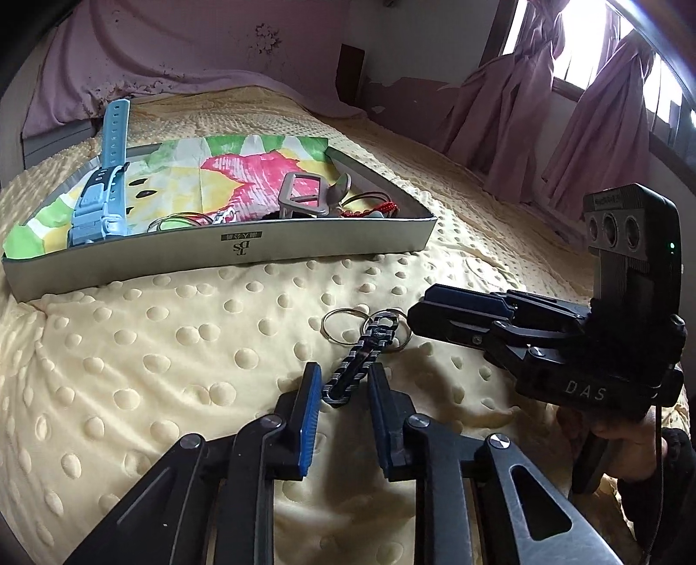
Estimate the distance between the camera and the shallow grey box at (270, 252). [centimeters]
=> 15.8 centimetres
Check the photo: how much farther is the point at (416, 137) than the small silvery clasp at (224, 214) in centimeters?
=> 91.1 centimetres
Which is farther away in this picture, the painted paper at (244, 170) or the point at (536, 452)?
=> the painted paper at (244, 170)
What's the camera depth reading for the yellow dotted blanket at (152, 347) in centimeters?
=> 9.3 centimetres
